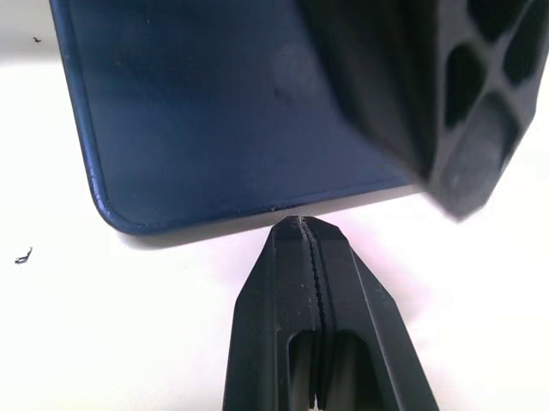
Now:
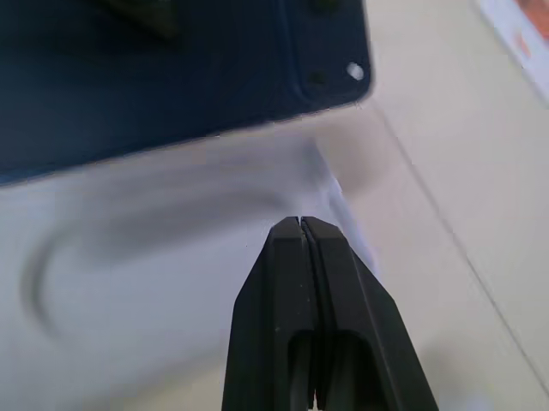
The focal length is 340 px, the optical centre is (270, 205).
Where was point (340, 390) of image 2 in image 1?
on the gripper
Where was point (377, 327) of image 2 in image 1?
on the gripper
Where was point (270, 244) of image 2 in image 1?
on the gripper
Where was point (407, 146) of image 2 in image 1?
out of view
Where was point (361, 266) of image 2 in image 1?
on the gripper
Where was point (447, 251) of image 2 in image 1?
out of view
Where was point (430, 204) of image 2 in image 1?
out of view
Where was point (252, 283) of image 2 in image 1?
on the gripper
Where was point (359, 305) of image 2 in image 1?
on the gripper
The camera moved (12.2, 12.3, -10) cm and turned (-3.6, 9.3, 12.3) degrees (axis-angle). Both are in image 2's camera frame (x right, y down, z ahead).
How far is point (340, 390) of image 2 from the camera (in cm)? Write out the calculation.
Same point in image 1: it moves with the camera, so can't triangulate
Depth ≈ 6.0 cm
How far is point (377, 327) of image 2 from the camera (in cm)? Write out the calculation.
Same point in image 1: it moves with the camera, so can't triangulate
Depth ≈ 5.9 cm
